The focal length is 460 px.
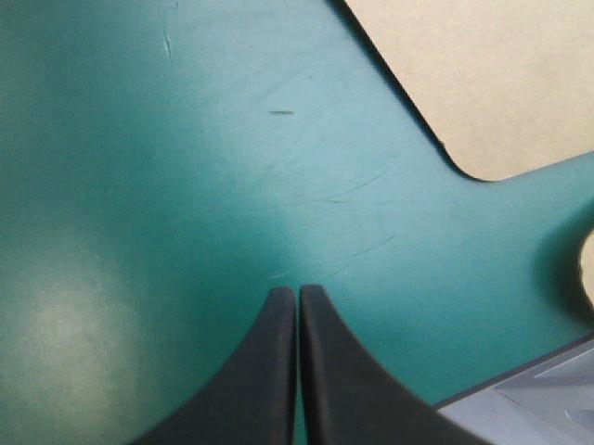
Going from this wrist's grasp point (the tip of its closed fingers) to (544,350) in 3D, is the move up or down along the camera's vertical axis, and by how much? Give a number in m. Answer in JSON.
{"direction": "down", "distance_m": 0.029}

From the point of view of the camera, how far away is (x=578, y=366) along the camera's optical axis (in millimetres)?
186

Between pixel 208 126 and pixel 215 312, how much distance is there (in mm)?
73

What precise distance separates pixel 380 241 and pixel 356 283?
0.063ft

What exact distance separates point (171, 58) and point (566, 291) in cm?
18.4

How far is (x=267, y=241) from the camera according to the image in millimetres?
180

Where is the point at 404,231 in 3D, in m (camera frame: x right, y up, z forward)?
(0.045, -0.013, 0.185)

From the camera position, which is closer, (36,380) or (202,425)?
(202,425)

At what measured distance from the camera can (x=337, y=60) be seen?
18.6cm

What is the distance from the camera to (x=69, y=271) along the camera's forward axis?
17.3 centimetres

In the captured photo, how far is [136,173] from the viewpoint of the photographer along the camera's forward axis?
17.7 centimetres

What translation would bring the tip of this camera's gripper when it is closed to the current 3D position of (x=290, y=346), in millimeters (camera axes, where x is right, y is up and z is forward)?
(-2, 3, -31)

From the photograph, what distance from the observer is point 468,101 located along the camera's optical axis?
18.9 cm

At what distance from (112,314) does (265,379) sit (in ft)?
0.387

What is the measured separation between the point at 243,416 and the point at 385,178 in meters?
0.134

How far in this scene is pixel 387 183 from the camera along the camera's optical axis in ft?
0.607

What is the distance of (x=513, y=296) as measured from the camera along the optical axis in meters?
0.186

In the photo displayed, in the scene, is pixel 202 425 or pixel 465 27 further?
pixel 465 27

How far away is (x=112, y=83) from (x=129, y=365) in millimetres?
107

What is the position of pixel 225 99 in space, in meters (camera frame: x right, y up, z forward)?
(-0.027, 0.040, 0.182)

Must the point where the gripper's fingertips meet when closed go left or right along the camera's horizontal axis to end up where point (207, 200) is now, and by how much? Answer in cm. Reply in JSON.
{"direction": "left", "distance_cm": 3.5}

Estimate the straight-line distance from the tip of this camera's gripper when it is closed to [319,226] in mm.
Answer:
66

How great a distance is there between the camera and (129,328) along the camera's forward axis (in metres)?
0.174

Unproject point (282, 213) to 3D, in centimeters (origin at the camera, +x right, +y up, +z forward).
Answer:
(-0.4, -0.6, 18.1)

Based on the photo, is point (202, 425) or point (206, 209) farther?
point (206, 209)
